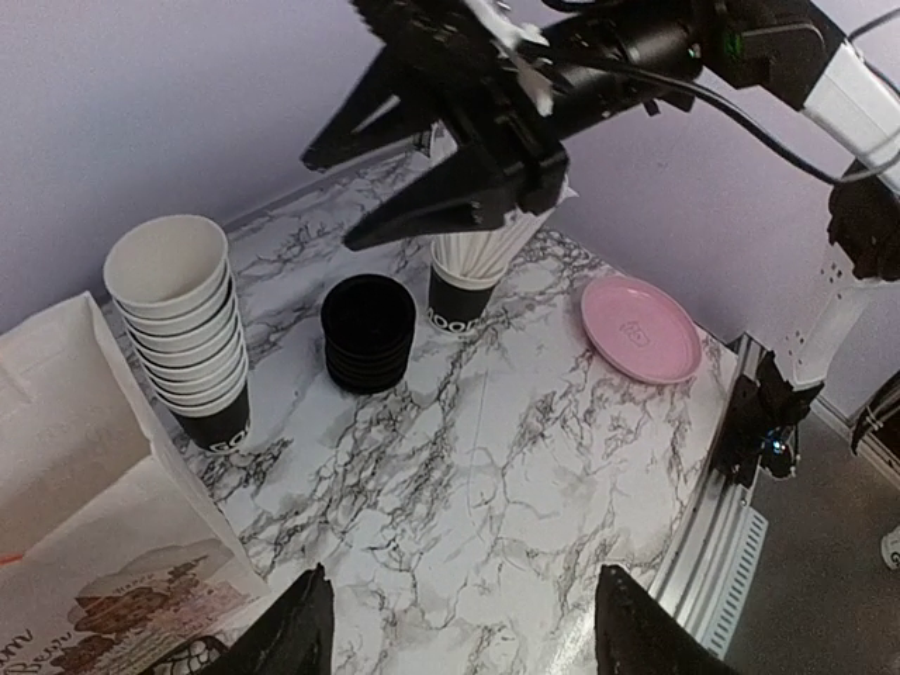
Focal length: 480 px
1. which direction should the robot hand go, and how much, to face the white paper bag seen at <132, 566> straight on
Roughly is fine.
The end effector points straight at the white paper bag seen at <132, 566> after shifting 16 cm to the left and 9 cm down.
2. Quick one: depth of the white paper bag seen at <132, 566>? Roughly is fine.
The white paper bag seen at <132, 566> appears at a camera distance of 18 cm.
